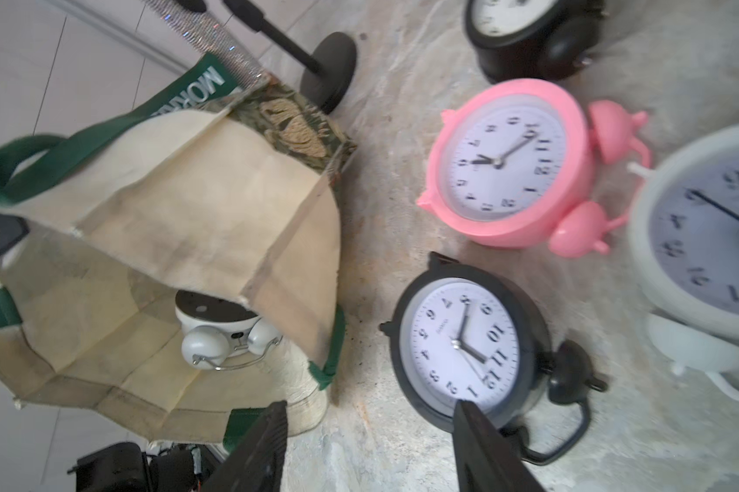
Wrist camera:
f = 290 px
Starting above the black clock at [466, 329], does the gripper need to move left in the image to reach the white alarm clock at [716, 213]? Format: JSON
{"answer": "no"}
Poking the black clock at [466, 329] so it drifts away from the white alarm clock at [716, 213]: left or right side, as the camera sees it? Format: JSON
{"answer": "right"}
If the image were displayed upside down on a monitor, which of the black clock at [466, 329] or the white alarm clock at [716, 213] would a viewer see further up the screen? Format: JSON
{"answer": "the black clock"}
